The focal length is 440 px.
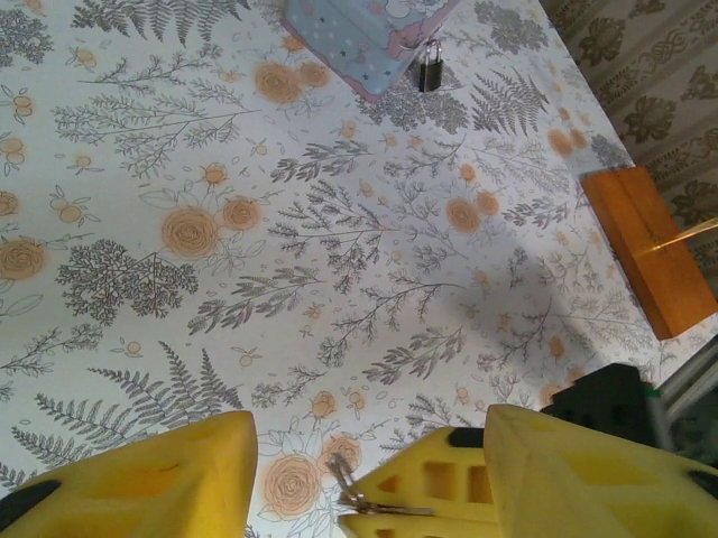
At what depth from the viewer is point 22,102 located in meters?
0.307

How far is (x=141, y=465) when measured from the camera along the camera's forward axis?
0.237 feet

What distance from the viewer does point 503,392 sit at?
39.3cm

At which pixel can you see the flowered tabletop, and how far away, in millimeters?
[337,224], 381 millimeters

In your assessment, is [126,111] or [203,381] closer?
[203,381]

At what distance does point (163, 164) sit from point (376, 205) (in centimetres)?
18.2

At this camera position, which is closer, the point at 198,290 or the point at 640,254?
the point at 198,290

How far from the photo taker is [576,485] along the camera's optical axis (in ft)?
0.199

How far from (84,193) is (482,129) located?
0.404m

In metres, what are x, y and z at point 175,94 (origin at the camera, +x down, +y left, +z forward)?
(-0.145, 0.155, 0.358)

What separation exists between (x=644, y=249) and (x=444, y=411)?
34.8 cm

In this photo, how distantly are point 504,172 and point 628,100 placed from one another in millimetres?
318

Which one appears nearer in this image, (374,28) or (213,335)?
(213,335)

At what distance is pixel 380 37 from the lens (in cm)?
38.2

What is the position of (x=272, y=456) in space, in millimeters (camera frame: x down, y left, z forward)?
(128, 62, 298)

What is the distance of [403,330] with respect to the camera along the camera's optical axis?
1.221 feet

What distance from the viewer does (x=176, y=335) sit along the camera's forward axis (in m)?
0.299

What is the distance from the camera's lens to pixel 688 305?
1.713 ft
